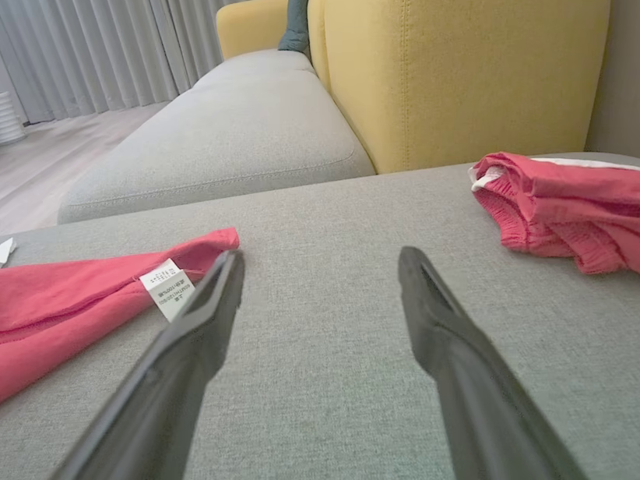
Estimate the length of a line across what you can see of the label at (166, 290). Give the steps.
True size ≈ 2.6 cm
Edges: (153, 300), (188, 277)
Size in pixels = √((188 - 153)² + (300 - 277)²) = 42 px
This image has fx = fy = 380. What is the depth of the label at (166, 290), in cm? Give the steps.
Distance = focal length · true size / size in pixels = 380 · 2.6 / 42 = 23.5 cm
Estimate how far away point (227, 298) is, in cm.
9.0
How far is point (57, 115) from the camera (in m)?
3.665
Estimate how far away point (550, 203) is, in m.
0.232
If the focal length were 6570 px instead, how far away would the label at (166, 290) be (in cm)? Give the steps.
Distance = focal length · true size / size in pixels = 6570 · 2.6 / 42 = 406.7 cm
